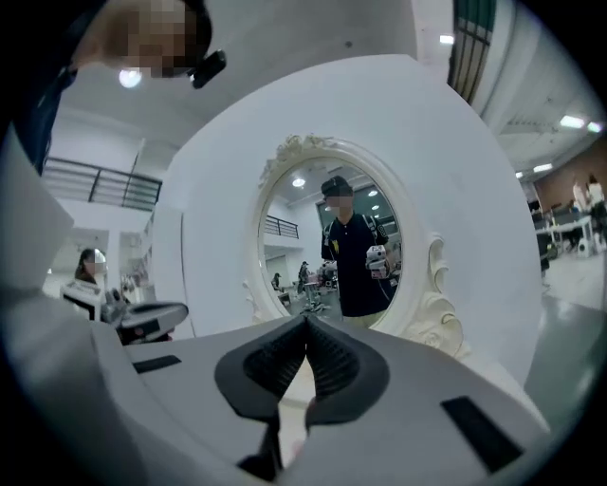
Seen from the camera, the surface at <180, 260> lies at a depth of 100 cm.
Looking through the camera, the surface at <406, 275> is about 29 cm away.
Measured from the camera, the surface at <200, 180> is 89 cm away.
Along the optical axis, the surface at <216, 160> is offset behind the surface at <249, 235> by 25 cm.
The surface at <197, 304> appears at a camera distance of 83 cm.
